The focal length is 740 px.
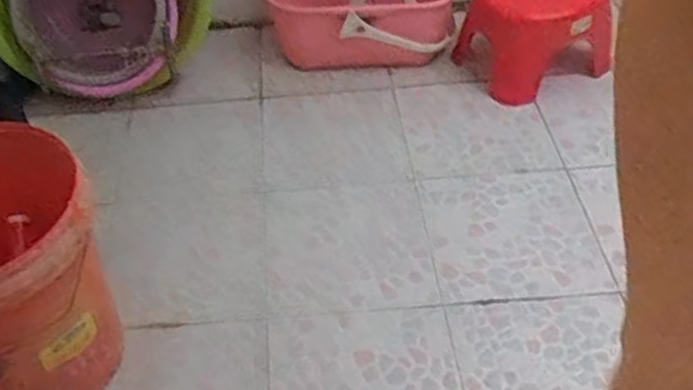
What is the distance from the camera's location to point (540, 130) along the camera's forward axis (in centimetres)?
156.3

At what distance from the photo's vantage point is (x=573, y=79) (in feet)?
5.37

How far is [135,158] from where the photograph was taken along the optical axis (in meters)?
1.46

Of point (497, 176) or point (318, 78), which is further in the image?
point (318, 78)

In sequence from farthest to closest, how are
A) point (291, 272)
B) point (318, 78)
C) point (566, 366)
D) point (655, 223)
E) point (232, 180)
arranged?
point (318, 78), point (232, 180), point (291, 272), point (566, 366), point (655, 223)

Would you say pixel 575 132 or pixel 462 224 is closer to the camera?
pixel 462 224

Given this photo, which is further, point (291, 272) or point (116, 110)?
point (116, 110)

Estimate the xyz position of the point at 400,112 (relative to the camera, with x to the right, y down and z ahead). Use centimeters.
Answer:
(11.9, -18.3, 163.5)

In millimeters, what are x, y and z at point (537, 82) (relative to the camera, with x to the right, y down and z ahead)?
(415, -246, 1637)

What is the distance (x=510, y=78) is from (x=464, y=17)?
18.8 cm

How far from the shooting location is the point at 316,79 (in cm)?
167.4

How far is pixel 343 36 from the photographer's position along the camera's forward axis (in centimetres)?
163.2

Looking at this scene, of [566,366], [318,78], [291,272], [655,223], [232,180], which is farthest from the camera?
[318,78]

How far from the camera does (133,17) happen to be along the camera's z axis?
1.57 meters

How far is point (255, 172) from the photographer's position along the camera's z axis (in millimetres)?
1490

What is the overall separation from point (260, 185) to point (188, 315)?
34.0cm

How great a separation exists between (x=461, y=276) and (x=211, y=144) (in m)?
0.59

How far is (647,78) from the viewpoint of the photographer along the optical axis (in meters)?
0.39

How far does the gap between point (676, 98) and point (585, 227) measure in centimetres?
101.8

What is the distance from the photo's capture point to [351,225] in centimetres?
145.1

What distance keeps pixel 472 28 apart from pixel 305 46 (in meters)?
0.39

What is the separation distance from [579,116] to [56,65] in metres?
1.09

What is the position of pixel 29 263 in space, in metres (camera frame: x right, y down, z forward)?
(-0.381, 0.083, 0.861)
